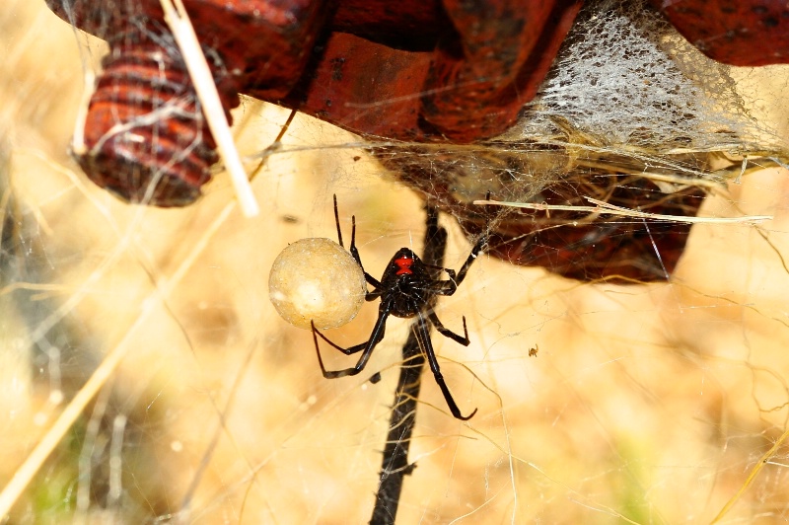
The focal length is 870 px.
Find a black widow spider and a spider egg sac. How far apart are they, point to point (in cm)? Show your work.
Black widow spider: at (406, 302), depth ~ 11.3 cm
Spider egg sac: at (317, 284), depth ~ 9.2 cm
Offset across the image ~ 1.0 cm
Depth offset = 11.3 - 9.2 = 2.1 cm
Straight-line distance = sqrt(offset across the image**2 + depth offset**2) = sqrt(1.0**2 + 2.1**2) = 2.3 cm
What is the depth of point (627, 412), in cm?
13.5
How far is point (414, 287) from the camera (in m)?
0.112
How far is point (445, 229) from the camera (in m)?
0.117
